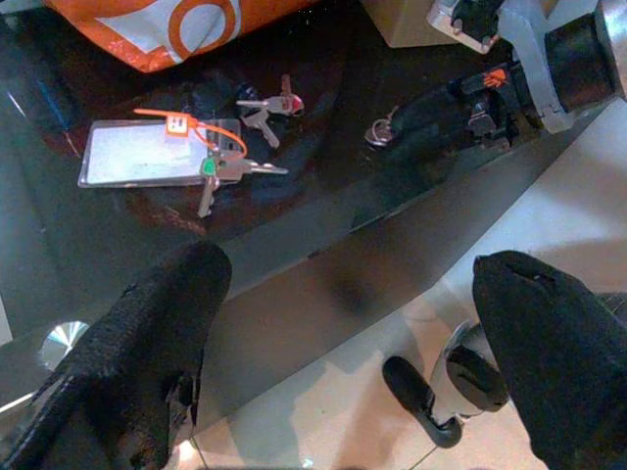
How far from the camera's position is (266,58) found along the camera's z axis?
35.3cm

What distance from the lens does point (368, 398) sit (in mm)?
761

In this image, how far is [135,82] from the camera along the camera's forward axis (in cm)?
32.3

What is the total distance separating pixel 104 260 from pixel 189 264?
0.193m

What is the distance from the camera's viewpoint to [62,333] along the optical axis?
0.721 feet

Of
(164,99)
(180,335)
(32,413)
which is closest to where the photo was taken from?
(32,413)

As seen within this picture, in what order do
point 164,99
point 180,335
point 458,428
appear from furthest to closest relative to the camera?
point 458,428 > point 164,99 > point 180,335

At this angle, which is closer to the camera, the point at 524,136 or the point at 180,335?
the point at 180,335

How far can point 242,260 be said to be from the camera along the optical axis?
0.255m

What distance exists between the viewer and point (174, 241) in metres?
0.255

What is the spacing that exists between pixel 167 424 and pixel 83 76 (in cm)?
34.2

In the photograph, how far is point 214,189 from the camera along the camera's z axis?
0.271 metres

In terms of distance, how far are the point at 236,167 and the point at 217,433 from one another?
1.950 ft

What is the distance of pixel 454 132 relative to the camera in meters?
0.260

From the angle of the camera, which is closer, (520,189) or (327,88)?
(327,88)

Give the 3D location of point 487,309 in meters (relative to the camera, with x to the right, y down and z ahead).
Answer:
(0.040, 0.018, 0.093)

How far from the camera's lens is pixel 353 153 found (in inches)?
12.13

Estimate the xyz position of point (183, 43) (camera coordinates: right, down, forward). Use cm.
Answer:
(-10.6, -15.4, 31.5)

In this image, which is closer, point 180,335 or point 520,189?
point 180,335

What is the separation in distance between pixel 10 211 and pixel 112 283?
0.089 m

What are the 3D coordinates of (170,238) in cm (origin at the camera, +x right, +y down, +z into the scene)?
(-9.4, 0.2, 25.6)

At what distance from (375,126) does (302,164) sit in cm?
7.4

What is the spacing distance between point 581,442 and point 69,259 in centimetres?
26.5
